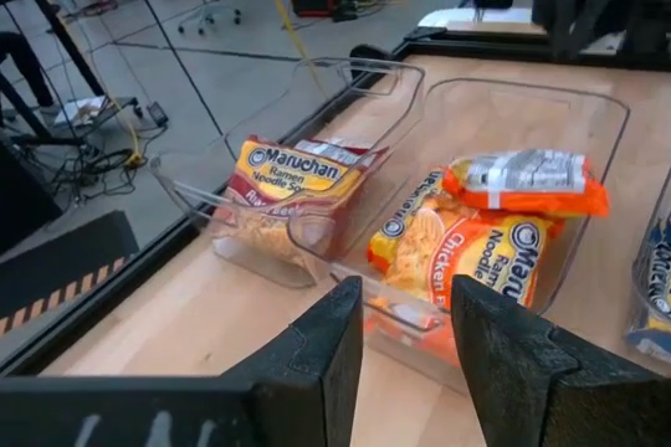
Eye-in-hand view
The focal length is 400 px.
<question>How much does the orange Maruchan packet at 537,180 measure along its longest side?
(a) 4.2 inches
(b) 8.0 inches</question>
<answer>(a)</answer>
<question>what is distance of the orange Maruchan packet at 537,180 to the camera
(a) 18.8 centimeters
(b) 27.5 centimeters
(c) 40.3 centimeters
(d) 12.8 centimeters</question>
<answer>(b)</answer>
